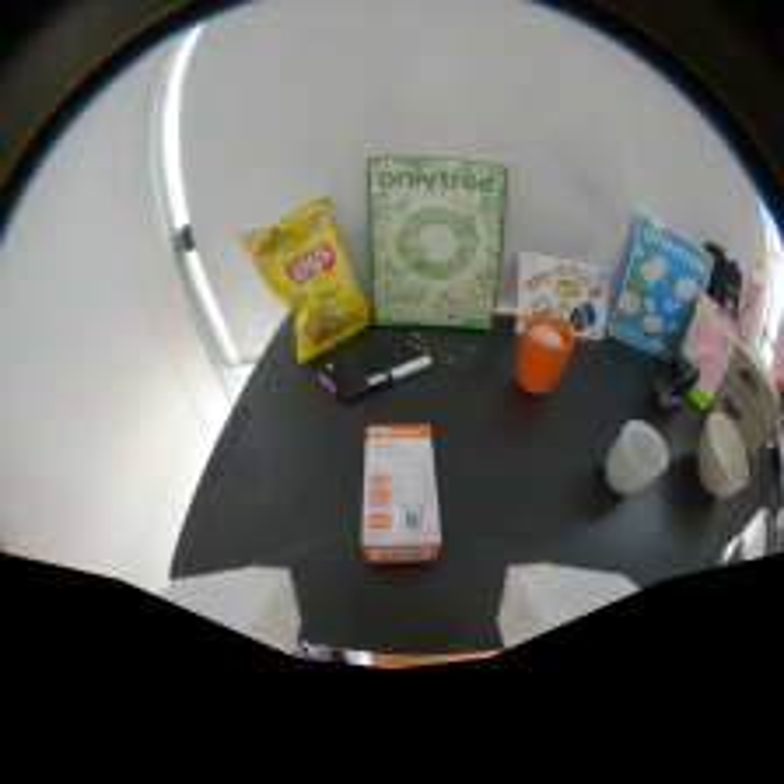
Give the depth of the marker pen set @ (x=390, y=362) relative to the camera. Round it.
About 17 inches.
